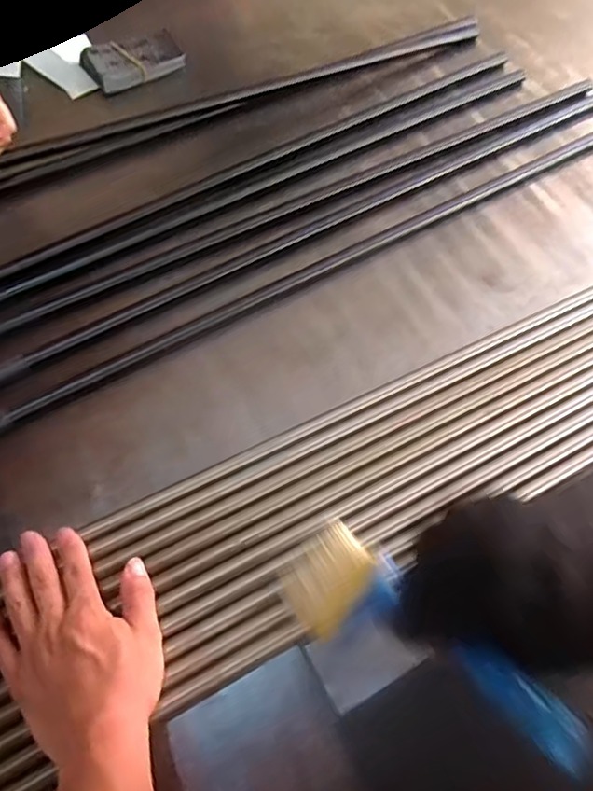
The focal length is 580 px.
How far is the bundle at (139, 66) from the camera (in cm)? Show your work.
Edge pixels: (89, 75), (177, 44)
Physical span ≈ 12.7 cm
Span in pixels = sqrt((177 - 89)^2 + (75 - 44)^2) = 93 px
Depth = focal length * physical span / span in pixels = 580 * 12.7 / 93 = 79.2 cm
